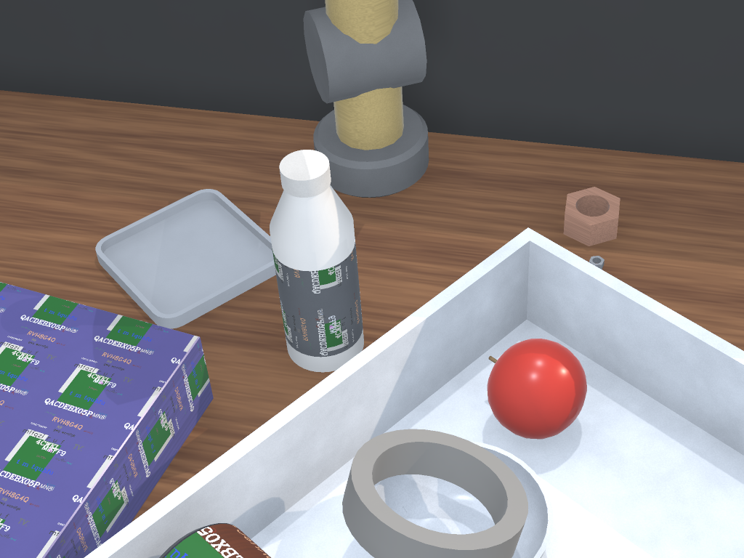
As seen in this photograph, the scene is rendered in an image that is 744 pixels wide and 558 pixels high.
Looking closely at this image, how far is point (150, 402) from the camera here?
74.4cm

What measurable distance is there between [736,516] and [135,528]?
0.34 meters

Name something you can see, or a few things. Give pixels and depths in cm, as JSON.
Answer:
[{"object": "nut", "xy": [591, 216], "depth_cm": 93.5}]

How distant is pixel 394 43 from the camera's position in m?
0.89

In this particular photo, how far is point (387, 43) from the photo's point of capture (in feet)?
2.92

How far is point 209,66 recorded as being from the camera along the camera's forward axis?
1.03 meters

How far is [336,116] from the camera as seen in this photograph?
0.96m

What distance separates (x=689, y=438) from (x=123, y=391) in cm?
34.7

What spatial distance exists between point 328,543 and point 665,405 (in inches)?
9.15

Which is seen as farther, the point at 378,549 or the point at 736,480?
the point at 736,480

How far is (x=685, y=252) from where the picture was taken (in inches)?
35.44

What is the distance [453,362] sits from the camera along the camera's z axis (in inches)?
31.95

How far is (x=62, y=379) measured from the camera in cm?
76.2

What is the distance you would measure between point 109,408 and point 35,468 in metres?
0.06

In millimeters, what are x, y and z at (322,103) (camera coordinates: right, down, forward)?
(-40, -144, 1029)

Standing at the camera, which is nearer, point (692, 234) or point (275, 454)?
point (275, 454)

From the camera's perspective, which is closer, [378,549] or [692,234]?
[378,549]

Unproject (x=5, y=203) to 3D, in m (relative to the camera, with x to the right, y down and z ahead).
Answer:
(-0.289, -0.059, 0.986)
